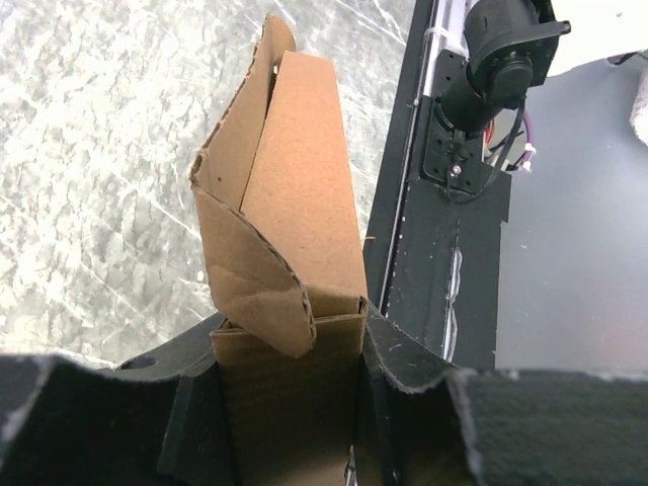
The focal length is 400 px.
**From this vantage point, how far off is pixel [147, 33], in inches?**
15.9 in

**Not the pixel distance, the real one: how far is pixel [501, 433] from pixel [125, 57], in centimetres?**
46.0 cm

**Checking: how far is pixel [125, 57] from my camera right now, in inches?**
15.2 in

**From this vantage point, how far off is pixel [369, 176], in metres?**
0.415 m

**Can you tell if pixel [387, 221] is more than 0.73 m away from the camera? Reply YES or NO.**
NO

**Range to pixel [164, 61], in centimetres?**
39.8 cm

